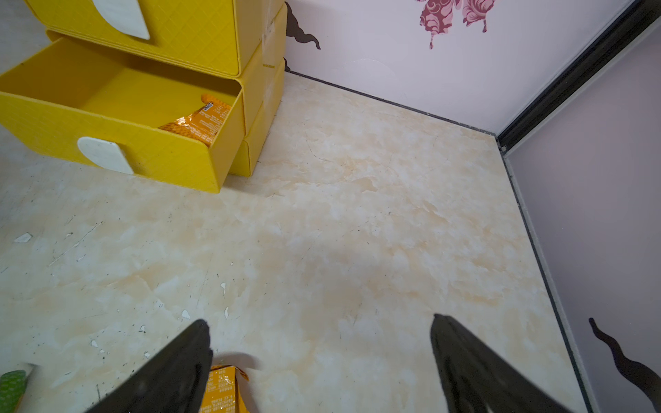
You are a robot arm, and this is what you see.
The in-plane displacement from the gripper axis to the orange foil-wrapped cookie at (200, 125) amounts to 14 cm left and 4 cm up.
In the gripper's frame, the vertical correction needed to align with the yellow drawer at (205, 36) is 12 cm up.
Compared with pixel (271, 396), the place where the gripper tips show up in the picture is higher.
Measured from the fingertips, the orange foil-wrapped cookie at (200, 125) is 25 cm away.
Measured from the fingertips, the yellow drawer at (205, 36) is 23 cm away.
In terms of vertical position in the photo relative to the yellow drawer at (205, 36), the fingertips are further down.
